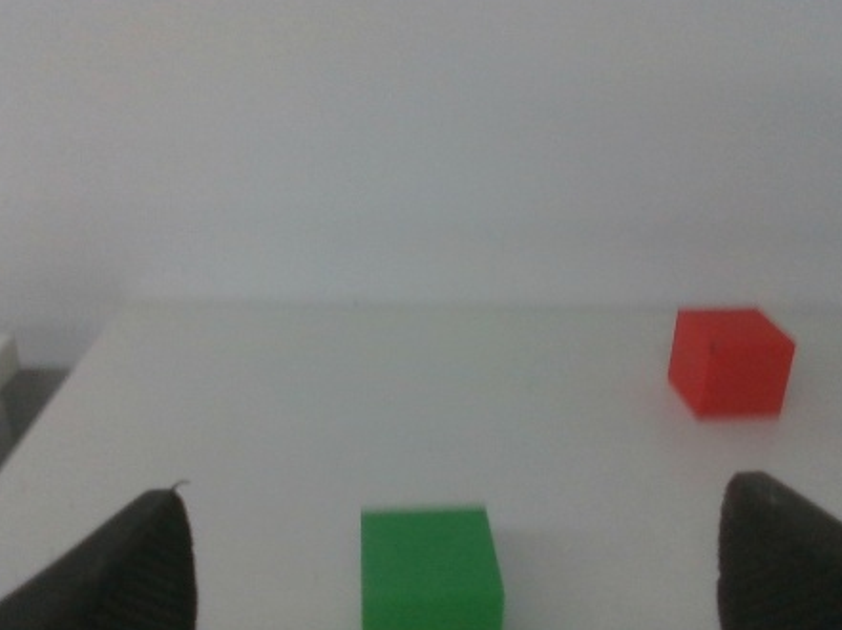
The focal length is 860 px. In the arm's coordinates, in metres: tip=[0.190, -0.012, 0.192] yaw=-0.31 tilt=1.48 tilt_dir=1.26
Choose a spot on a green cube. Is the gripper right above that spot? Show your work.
Green cube: at (430, 583)
Spot straight below the gripper: below the image
Error right in the image: about 0.002 m
Error up in the image: about 0.138 m
Image right, in the arm's axes = (cos(yaw), sin(yaw)) = (cos(-0.31), sin(-0.31)) = (0.952, -0.305)
Image up, in the arm's axes = (-sin(yaw), cos(yaw)) = (0.305, 0.952)
Move = error right * image right + error up * image up = 0.002 * (0.952, -0.305) + 0.138 * (0.305, 0.952) = (0.044, 0.131) m
Target = tip + move = (0.190, -0.012) + (0.044, 0.131) = (0.234, 0.119) m
Length of the move = sqrt(0.044^2 + 0.131^2) = 0.138 m
Lined up (within 0.02 m)? 0.138 >= 0.02, so no
